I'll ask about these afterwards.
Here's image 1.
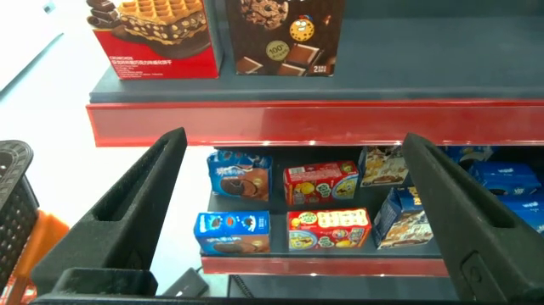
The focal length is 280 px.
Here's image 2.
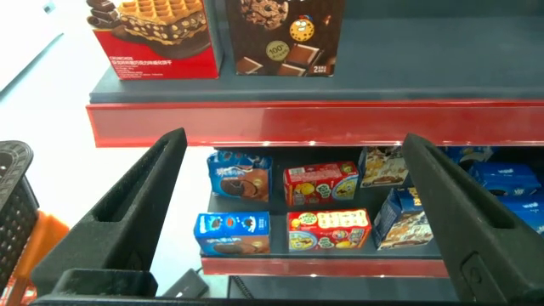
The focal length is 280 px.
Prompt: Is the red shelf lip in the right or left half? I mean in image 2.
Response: right

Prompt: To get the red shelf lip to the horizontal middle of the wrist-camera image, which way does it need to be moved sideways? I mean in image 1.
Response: left

